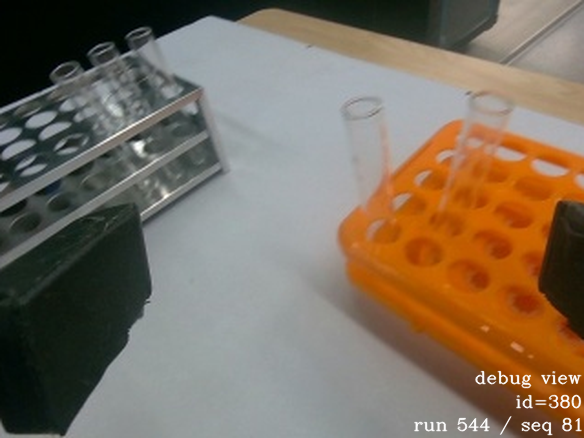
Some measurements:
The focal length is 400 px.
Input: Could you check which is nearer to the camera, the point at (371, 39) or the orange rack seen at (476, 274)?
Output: The orange rack seen at (476, 274).
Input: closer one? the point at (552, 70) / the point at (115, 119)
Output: Pretty sure it's the point at (115, 119).
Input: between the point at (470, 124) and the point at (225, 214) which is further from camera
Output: The more distant is the point at (225, 214).
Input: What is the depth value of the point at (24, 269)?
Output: Depth: 2.5 in.
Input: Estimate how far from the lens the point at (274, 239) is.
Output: That's 10.4 in.
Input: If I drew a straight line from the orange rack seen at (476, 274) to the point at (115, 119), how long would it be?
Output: Around 9.0 in, point to point.
